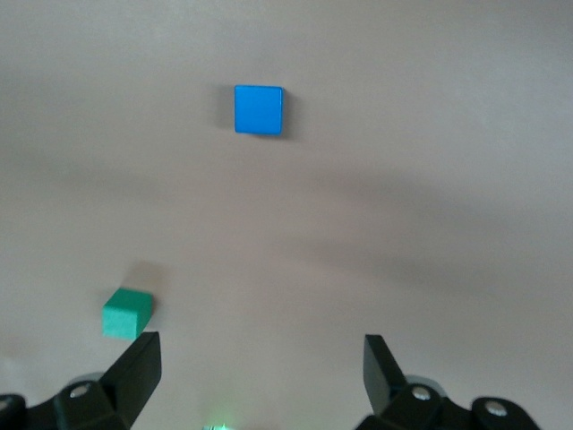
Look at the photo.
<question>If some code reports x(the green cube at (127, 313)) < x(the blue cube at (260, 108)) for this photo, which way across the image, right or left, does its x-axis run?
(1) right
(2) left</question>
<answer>(1) right</answer>
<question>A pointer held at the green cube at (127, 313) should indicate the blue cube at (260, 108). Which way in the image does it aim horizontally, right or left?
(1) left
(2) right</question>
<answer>(2) right</answer>
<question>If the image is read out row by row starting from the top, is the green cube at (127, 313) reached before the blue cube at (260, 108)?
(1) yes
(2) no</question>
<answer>(2) no</answer>
